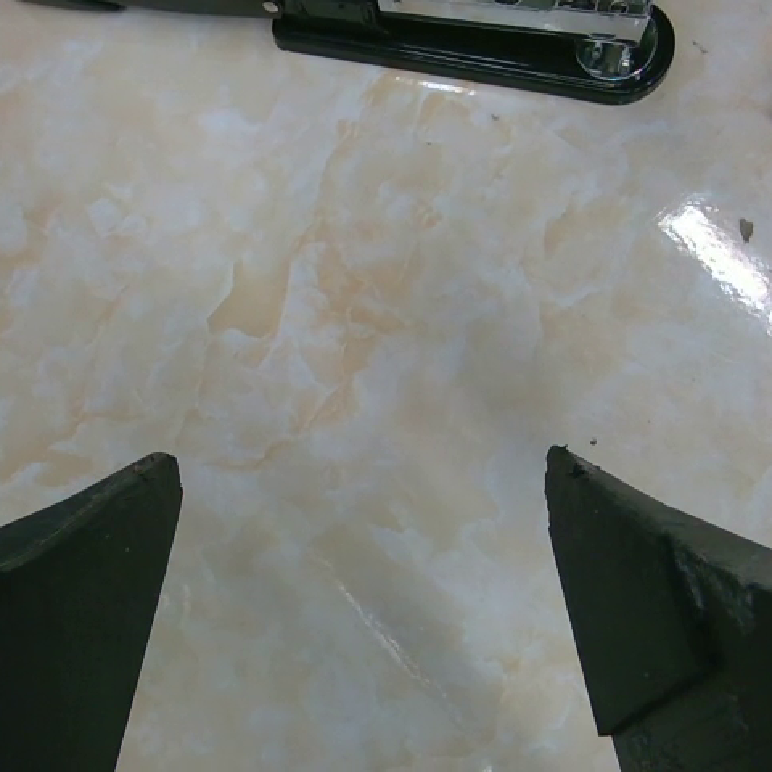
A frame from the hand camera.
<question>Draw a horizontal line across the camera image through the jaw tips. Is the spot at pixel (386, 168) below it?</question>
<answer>no</answer>
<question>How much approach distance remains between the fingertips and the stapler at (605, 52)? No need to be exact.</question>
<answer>approximately 16 centimeters</answer>
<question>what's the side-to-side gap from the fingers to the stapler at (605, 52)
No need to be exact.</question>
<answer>right: 9 centimeters</answer>
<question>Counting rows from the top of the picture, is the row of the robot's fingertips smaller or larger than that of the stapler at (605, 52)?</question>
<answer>larger</answer>
